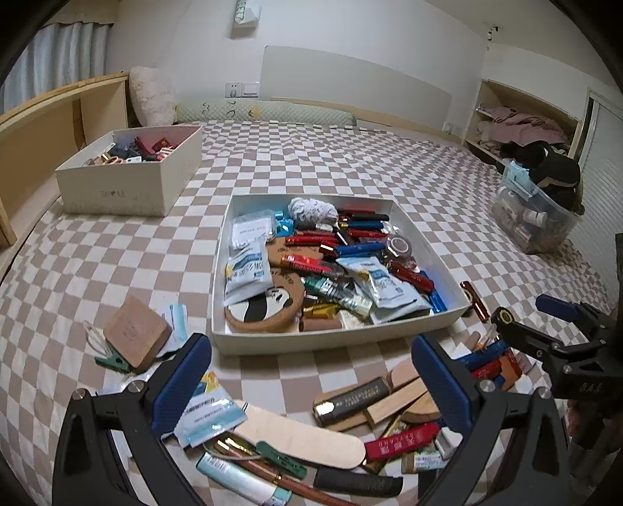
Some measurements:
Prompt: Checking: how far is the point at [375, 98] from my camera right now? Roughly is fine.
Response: About 1065 mm

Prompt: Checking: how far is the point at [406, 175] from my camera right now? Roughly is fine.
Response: About 694 mm

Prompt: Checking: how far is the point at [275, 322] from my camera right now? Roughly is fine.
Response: About 236 mm

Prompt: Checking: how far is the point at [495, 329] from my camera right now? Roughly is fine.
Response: About 275 mm

